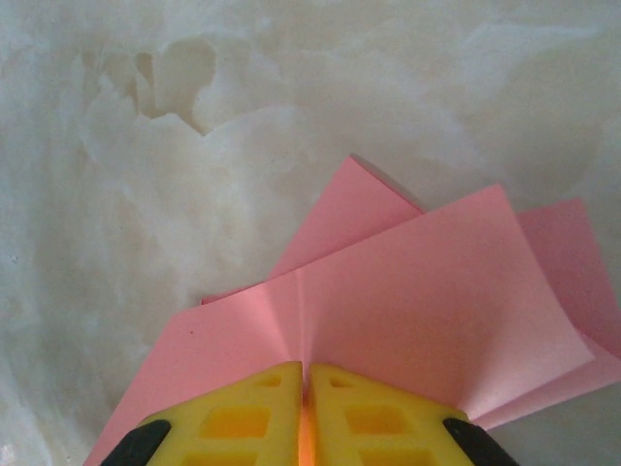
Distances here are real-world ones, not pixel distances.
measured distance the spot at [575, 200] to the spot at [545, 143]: 1.2 centimetres
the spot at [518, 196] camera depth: 7.1 centimetres
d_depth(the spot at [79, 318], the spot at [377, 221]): 6.6 centimetres
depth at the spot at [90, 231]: 14.7 centimetres
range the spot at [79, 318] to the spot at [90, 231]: 3.6 centimetres
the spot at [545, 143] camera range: 6.9 centimetres
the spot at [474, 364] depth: 7.4 centimetres
